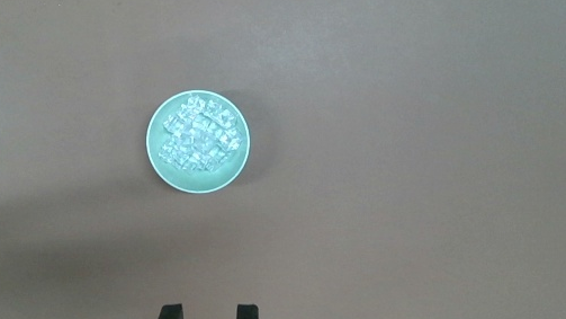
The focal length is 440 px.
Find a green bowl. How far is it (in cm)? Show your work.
Pixel: (198, 182)
Edges: (146, 142), (249, 142)
Size in pixels = 249 - 146 = 103 px
Physical size: about 13.6 cm
Depth = focal length * physical size / size in pixels = 440 * 13.6 / 103 = 58.1 cm
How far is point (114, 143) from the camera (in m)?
0.62
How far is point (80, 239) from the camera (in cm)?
64.1
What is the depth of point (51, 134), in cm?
61.8
